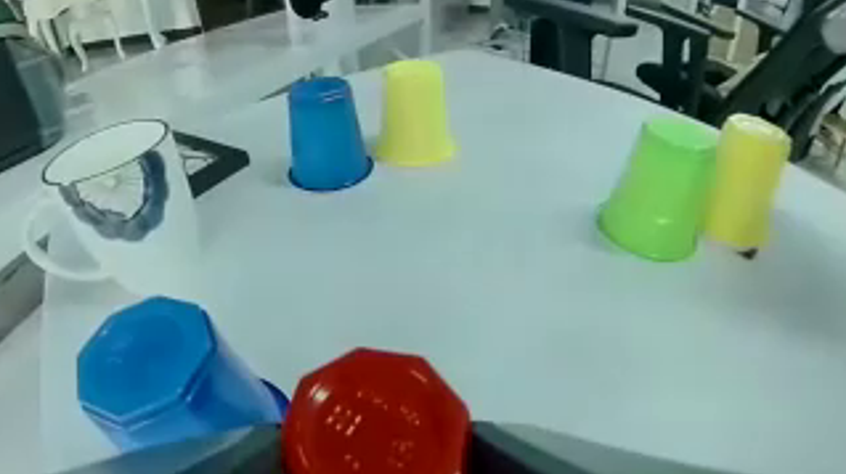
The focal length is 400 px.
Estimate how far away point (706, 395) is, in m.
0.16
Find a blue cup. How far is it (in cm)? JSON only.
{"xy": [327, 146], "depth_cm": 30.4}
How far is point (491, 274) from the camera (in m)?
0.23
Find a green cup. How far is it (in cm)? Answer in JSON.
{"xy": [656, 210], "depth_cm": 21.6}
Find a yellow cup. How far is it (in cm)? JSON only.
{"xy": [415, 139], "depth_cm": 33.2}
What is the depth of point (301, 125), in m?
0.30
